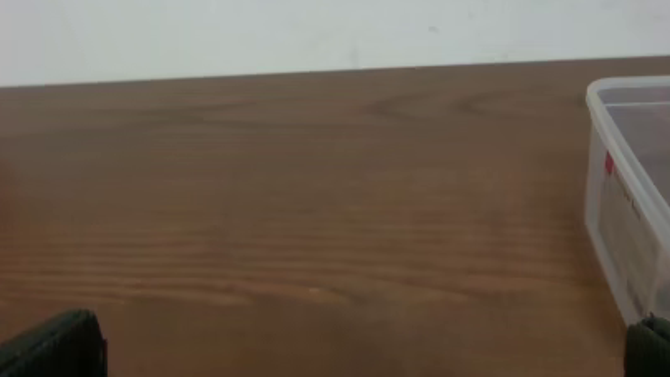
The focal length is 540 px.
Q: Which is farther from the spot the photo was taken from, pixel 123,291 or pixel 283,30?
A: Pixel 283,30, it's more distant.
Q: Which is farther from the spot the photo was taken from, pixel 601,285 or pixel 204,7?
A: Pixel 204,7, it's more distant.
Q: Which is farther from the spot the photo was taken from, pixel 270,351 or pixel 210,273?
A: Pixel 210,273, it's more distant.
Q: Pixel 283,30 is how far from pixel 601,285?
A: About 426 mm.
